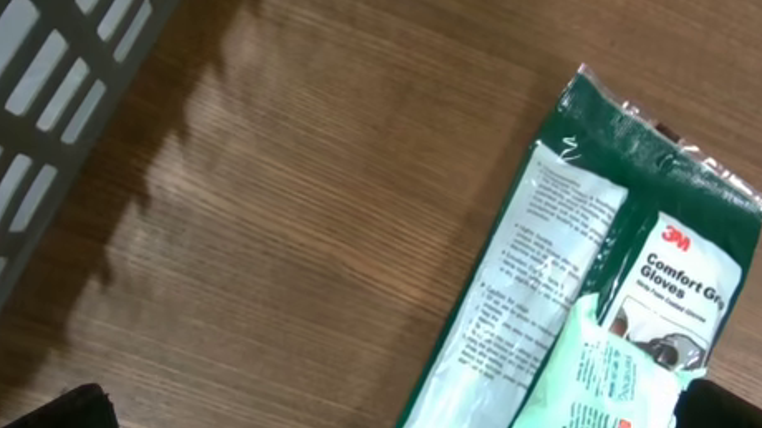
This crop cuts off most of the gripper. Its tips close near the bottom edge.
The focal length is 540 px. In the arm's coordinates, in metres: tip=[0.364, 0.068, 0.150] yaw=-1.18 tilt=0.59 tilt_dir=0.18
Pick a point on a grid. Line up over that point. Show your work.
Grid: at (19, 9)
Going straight down, the gripper lands at: (346, 336)
Offset right in the image ≈ -0.091 m
Offset up in the image ≈ 0.092 m
Image right, in the arm's axes = (cos(yaw), sin(yaw)) = (cos(-1.18), sin(-1.18)) = (0.381, -0.925)
Image up, in the arm's axes = (-sin(yaw), cos(yaw)) = (0.925, 0.381)
Move = offset right × image right + offset up × image up = -0.091 × (0.381, -0.925) + 0.092 × (0.925, 0.381) = (0.050, 0.119) m
Goal = tip + move = (0.364, 0.068) + (0.050, 0.119) = (0.414, 0.187) m
Distance to move = √(0.050² + 0.119²) = 0.129 m
Lined up already (within 0.02 m)? 0.129 ≥ 0.02, so no
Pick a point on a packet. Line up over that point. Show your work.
Packet: at (622, 198)
Going straight down, the gripper lands at: (346, 336)
Offset right in the image ≈ 0.136 m
Offset up in the image ≈ 0.070 m
Image right, in the arm's axes = (cos(yaw), sin(yaw)) = (cos(-1.18), sin(-1.18)) = (0.381, -0.925)
Image up, in the arm's axes = (-sin(yaw), cos(yaw)) = (0.925, 0.381)
Move = offset right × image right + offset up × image up = 0.136 × (0.381, -0.925) + 0.070 × (0.925, 0.381) = (0.117, -0.099) m
Goal = tip + move = (0.364, 0.068) + (0.117, -0.099) = (0.481, -0.031) m
Distance to move = √(0.117² + (-0.099)²) = 0.153 m
Lined up already (within 0.02 m)? 0.153 ≥ 0.02, so no
